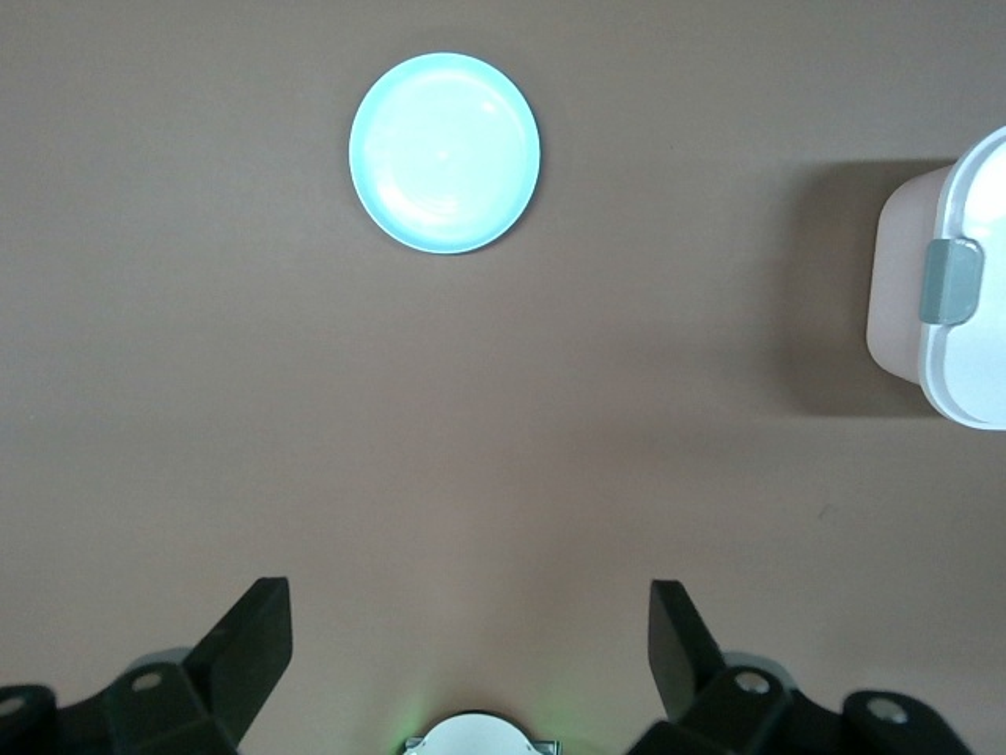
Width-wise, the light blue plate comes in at 18cm.
